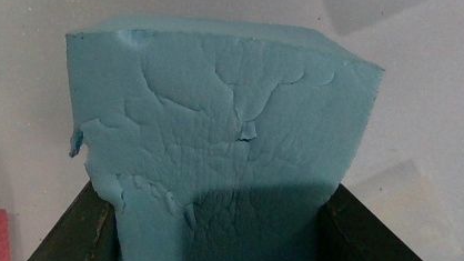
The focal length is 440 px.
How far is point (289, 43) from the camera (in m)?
0.073
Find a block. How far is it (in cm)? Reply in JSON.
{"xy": [217, 127], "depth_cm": 7.5}
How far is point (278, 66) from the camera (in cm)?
7.3
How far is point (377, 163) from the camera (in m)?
0.144
